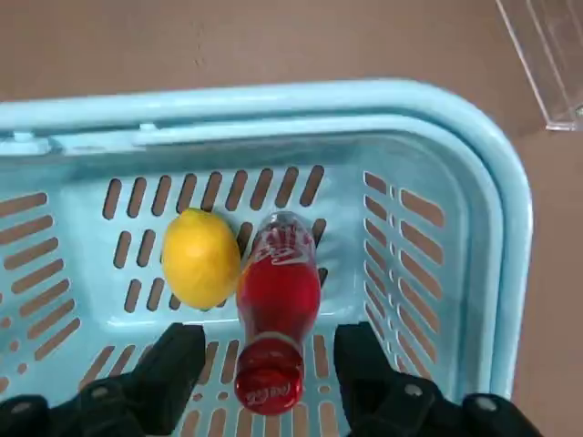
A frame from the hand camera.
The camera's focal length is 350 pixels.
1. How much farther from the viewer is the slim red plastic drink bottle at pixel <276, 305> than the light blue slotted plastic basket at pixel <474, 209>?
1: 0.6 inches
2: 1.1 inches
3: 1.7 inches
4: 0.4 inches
3
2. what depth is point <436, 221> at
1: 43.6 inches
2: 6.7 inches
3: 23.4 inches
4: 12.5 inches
2
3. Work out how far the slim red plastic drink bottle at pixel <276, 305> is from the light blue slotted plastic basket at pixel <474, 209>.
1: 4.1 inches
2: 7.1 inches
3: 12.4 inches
1
